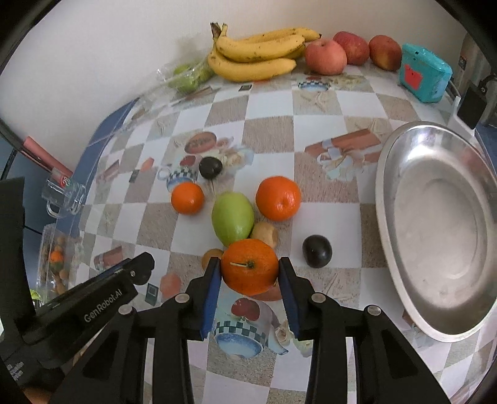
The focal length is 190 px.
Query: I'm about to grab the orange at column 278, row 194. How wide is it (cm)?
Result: 3.8
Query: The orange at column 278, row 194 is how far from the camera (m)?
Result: 0.153
